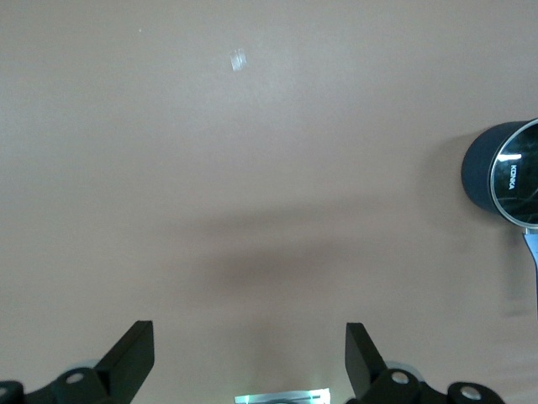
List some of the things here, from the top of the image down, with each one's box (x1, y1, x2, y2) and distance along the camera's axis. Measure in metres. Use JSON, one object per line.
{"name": "clear plastic piece", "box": [230, 49, 246, 72], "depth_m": 0.523}
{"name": "dark blue electric pot", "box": [462, 119, 538, 229], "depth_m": 0.528}

